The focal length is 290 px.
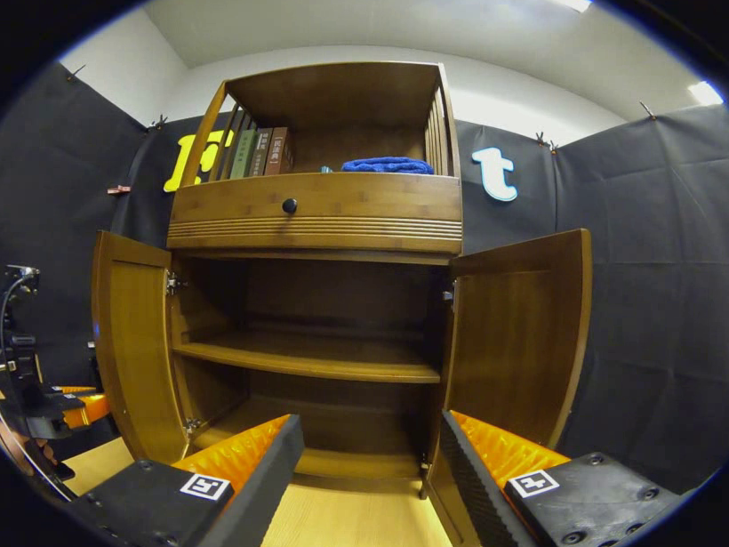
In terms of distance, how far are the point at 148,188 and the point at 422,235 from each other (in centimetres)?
109.6

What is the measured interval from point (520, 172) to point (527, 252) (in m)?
1.06

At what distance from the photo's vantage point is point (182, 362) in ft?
1.58

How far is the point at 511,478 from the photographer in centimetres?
6.5

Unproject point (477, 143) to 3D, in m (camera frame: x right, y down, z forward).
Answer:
(0.478, -0.635, 1.037)

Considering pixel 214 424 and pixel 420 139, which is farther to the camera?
pixel 420 139

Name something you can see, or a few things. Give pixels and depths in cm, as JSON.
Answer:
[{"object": "dark knob", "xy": [290, 205], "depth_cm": 43.3}, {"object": "blue cloth", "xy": [386, 164], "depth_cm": 54.4}]

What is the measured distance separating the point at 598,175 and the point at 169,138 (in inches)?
70.41

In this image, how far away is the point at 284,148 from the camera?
0.71 meters

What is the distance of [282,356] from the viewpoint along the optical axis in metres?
0.52

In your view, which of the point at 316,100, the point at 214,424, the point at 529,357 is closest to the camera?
the point at 529,357

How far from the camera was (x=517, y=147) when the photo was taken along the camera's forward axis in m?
1.05

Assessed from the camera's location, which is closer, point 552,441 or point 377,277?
point 552,441

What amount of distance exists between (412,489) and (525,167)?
138.2cm

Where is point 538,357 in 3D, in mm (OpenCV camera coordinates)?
(151, 81, 204)

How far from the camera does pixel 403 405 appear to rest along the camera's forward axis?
2.668 feet

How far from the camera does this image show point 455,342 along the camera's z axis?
0.41 metres

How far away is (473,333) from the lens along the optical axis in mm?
353
